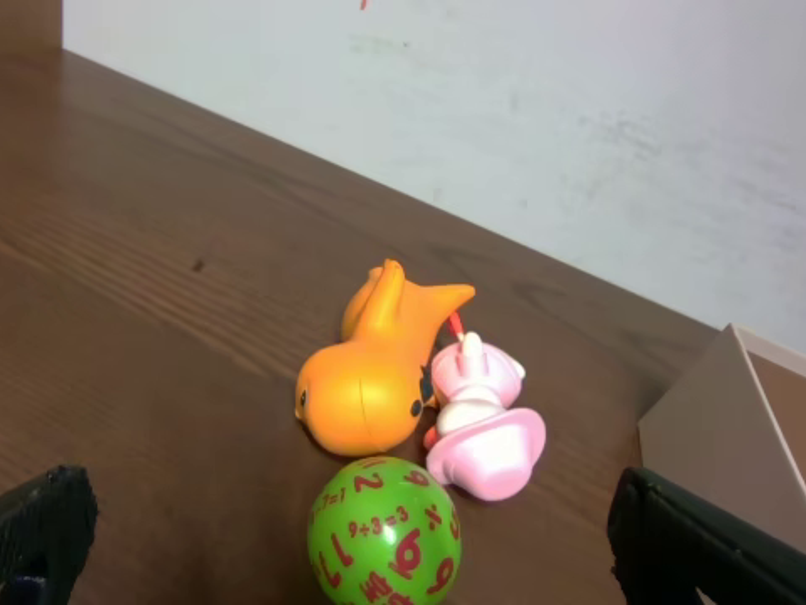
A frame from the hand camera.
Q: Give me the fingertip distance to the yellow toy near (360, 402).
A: 18.0cm.
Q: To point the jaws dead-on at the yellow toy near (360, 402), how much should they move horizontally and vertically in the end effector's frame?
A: Right 0.8cm / down 9.3cm.
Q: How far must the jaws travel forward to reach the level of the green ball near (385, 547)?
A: 7.7cm.
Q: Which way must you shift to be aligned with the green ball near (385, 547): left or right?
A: Right.
